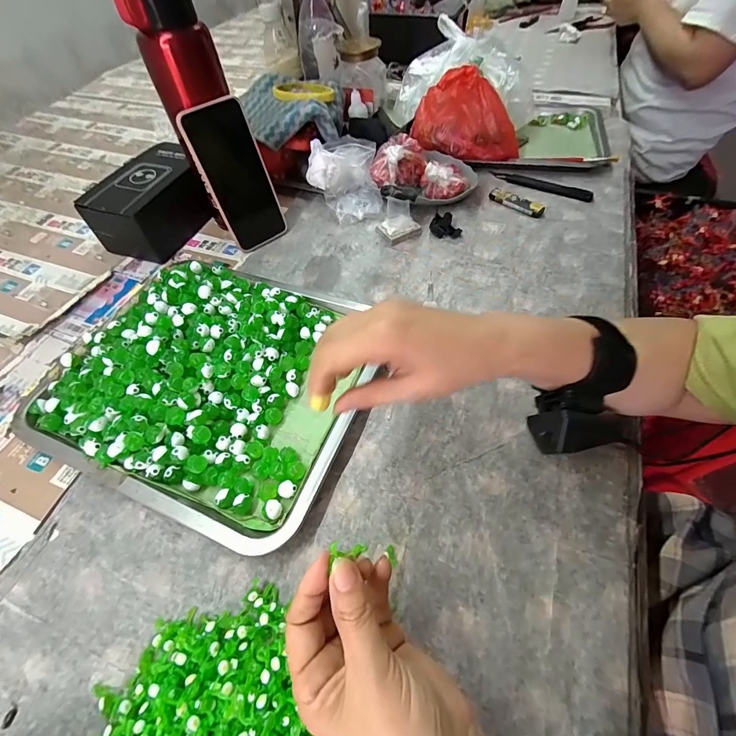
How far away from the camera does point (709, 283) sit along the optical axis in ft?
2.25

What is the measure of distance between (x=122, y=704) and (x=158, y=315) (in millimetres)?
307

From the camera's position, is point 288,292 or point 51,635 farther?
point 288,292

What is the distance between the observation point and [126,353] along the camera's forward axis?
14.06 inches

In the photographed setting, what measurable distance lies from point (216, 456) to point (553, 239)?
470 millimetres

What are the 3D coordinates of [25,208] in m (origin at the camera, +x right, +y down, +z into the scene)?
(-0.557, -0.259, 0.590)

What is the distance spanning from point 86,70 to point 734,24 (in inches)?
88.77

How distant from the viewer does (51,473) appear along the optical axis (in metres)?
0.33

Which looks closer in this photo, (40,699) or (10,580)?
(40,699)

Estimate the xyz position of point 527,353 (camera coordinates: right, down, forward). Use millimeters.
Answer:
(100, -9, 228)

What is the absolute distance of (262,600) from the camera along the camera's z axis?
0.853 feet

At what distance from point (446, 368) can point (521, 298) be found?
0.25 m

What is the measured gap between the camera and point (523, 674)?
23.1 centimetres

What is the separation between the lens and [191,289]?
0.41 meters

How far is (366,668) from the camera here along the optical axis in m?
0.17

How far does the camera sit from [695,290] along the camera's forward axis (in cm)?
68.0

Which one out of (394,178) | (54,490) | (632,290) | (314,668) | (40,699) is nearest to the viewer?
(314,668)

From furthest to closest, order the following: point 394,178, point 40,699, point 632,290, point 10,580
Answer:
point 394,178
point 632,290
point 10,580
point 40,699

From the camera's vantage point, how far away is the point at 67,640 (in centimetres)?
25.9

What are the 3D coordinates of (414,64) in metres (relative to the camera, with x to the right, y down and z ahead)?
(0.083, -0.535, 0.640)

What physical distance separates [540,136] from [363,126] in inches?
12.14

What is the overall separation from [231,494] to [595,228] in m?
0.53

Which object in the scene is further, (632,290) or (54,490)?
(632,290)
